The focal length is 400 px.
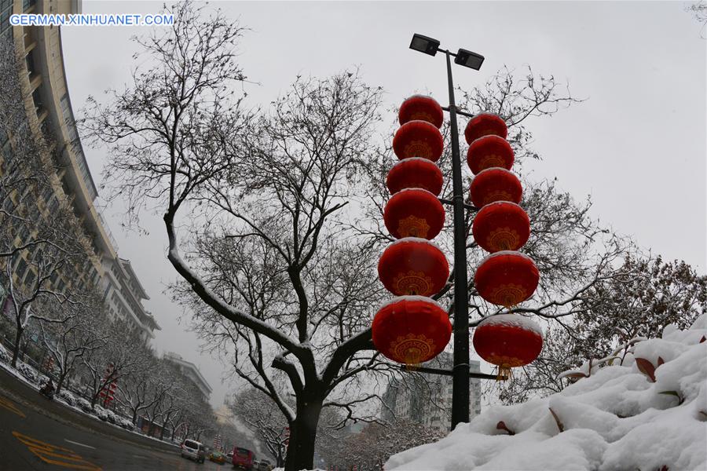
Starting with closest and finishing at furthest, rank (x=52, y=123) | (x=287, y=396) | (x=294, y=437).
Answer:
(x=294, y=437), (x=287, y=396), (x=52, y=123)

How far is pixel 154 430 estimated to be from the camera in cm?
6962

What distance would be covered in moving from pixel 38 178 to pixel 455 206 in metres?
20.1

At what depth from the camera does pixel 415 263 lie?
127 inches

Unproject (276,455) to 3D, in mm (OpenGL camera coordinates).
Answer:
(-7871, -22415, -40688)

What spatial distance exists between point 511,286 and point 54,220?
24.7 metres

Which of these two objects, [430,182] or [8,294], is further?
[8,294]

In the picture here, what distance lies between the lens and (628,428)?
151cm

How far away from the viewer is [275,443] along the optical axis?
127 feet

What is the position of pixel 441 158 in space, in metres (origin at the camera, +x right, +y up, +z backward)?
(2.12, 1.84, -9.62)

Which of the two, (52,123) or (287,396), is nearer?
(287,396)

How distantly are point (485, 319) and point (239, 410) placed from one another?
54527 mm

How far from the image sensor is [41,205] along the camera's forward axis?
23.2 m

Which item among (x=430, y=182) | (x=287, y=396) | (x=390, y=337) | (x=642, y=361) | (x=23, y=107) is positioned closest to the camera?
(x=642, y=361)

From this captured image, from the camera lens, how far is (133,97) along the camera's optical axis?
8797mm

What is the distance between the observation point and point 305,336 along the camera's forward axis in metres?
9.44

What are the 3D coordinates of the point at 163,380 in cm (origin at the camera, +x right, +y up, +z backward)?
(-2130, -1620, -4472)

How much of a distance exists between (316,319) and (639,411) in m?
11.1

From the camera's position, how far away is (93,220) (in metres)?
53.8

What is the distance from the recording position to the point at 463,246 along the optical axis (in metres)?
4.09

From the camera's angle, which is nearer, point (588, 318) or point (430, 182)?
point (430, 182)

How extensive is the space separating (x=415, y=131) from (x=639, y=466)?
377cm

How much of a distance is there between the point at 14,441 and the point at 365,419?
994 cm
